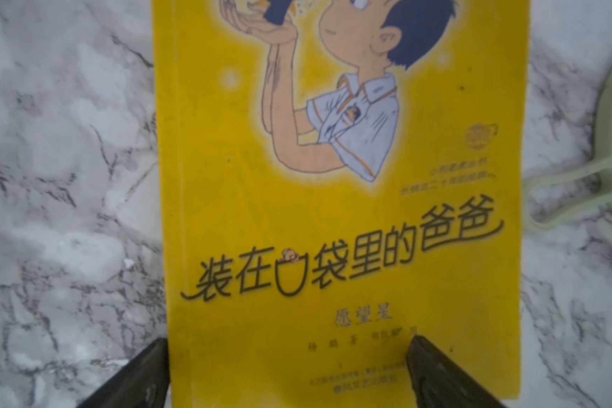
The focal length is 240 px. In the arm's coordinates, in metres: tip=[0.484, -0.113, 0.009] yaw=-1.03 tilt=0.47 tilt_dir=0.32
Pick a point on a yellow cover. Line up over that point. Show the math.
Yellow cover: pixel (342, 224)
Where the gripper would land: (282, 346)
Gap right in the picture ≈ 0.021 m
Gap up in the picture ≈ 0.045 m
Picture right, in the arm's axes = (cos(yaw), sin(yaw)) = (cos(-1.03), sin(-1.03)) = (0.515, -0.857)
Picture up, in the arm's axes = (-sin(yaw), cos(yaw)) = (0.857, 0.515)
Move = gap right × picture right + gap up × picture up = 0.021 × (0.515, -0.857) + 0.045 × (0.857, 0.515) = (0.049, 0.005) m
Goal = tip + move = (0.484, -0.113) + (0.049, 0.005) = (0.533, -0.108) m
Distance to move = √(0.049² + 0.005²) = 0.049 m
Lined up before moving (within 0.02 m)? 0.049 ≥ 0.02, so no
